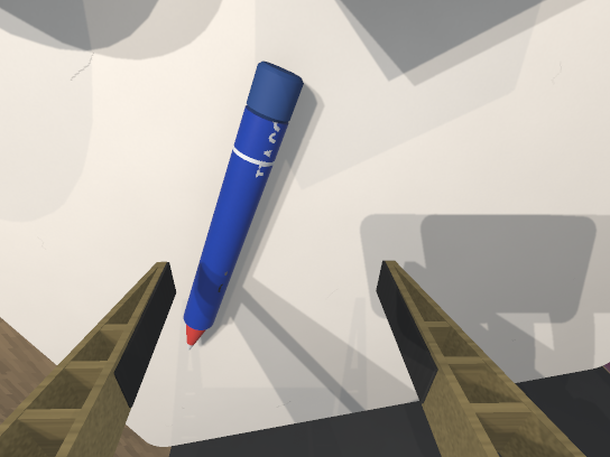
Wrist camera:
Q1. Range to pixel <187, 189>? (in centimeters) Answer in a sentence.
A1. From where the picture was taken, pixel <187, 189> is about 11.1 cm away.

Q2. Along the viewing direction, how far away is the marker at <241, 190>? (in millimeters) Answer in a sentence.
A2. Looking through the camera, the marker at <241, 190> is about 98 mm away.

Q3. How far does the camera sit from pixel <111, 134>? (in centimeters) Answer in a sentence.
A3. Measured from the camera, pixel <111, 134> is 10.0 cm away.

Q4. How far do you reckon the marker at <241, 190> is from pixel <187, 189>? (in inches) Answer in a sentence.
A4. The marker at <241, 190> and pixel <187, 189> sit about 1.0 in from each other.

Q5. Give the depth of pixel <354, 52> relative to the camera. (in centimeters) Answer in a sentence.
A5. In camera coordinates, pixel <354, 52> has a depth of 9.5 cm.

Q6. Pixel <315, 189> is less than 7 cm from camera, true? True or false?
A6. false

